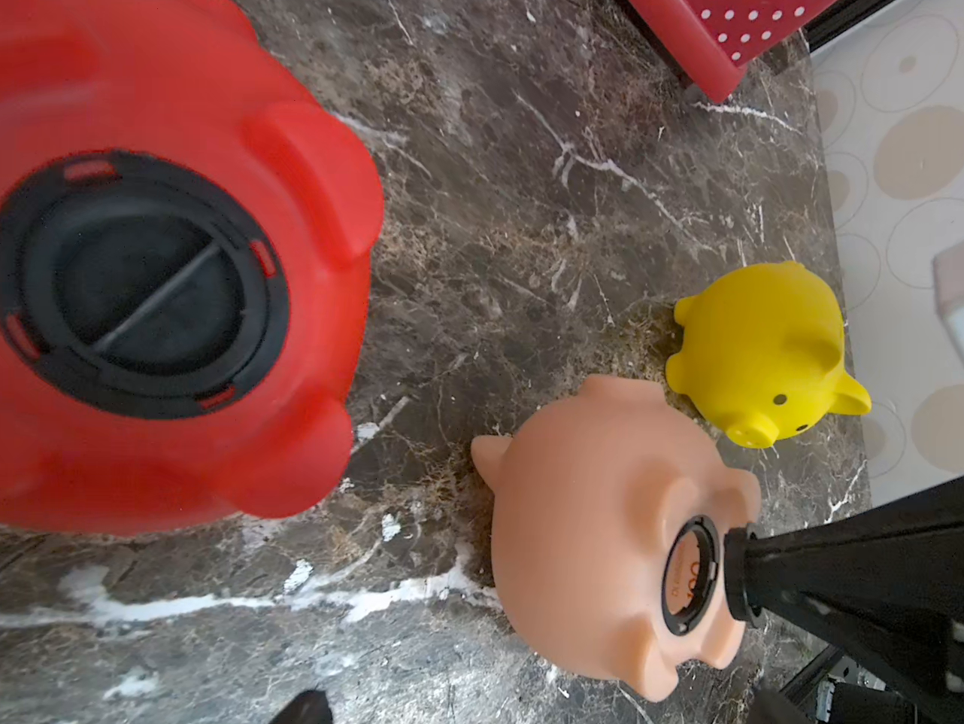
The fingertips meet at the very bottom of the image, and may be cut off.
To get my fingers lined up with the yellow piggy bank, which way and how far do I move sideways? Use mm.
Answer: 136 millimetres to the right.
Tell me how much farther the gripper must advance to line up with the yellow piggy bank. Use mm.
Answer: 232 millimetres.
